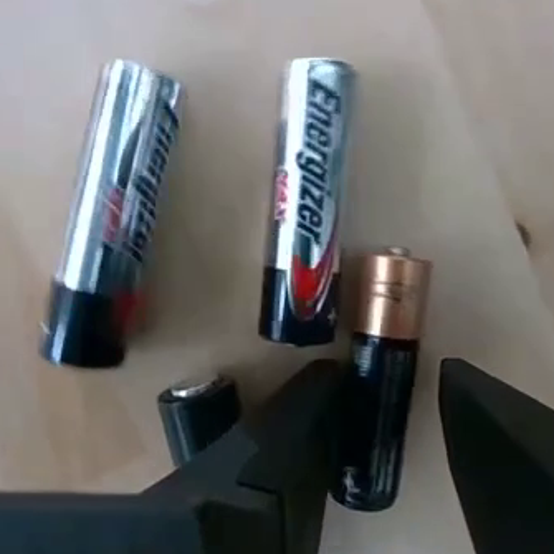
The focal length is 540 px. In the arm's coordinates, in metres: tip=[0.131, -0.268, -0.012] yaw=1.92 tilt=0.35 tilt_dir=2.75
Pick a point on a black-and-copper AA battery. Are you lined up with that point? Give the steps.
Black-and-copper AA battery: pixel (394, 273)
Where the gripper would land: (393, 385)
Error right in the picture ≈ -0.004 m
Error up in the picture ≈ 0.024 m
Picture right, in the arm's axes = (cos(yaw), sin(yaw)) = (cos(1.92), sin(1.92)) = (-0.342, 0.940)
Picture up, in the arm's axes = (-sin(yaw), cos(yaw)) = (-0.940, -0.342)
Move = error right * picture right + error up * picture up = -0.004 * (-0.342, 0.940) + 0.024 * (-0.940, -0.342) = (-0.021, -0.012) m
New position = tip + move = (0.131, -0.268) + (-0.021, -0.012) = (0.110, -0.280) m
Length of the move = sqrt((-0.021)^2 + (-0.012)^2) = 0.024 m
Lined up (within 0.02 m)? 0.024 >= 0.02, so no
